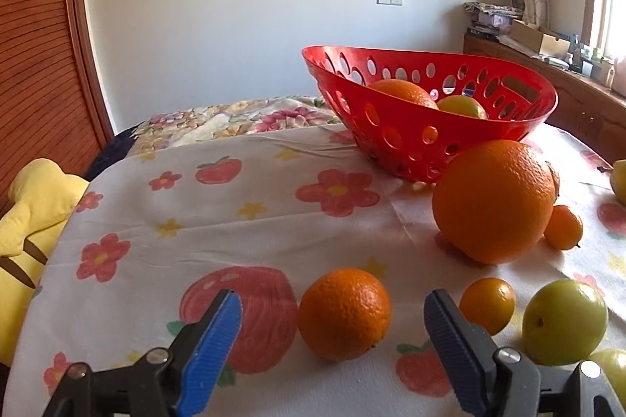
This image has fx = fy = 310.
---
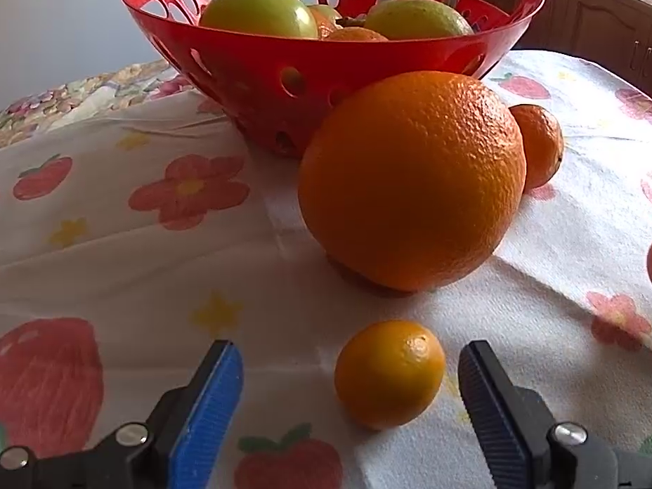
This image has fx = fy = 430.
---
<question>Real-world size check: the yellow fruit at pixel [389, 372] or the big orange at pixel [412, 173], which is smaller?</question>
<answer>the yellow fruit</answer>
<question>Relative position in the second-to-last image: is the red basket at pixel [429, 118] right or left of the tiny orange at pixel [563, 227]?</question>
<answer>left</answer>
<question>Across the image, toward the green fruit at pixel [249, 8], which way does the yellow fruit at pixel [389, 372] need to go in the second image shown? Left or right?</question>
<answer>left</answer>
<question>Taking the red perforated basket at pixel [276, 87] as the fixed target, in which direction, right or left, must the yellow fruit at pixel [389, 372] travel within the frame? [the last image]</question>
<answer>left</answer>
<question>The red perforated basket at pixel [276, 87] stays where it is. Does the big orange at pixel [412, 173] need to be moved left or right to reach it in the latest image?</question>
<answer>left</answer>
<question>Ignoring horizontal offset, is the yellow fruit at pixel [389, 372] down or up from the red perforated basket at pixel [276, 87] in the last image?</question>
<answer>down</answer>
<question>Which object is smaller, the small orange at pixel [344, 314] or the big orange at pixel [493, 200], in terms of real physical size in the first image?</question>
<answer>the small orange</answer>
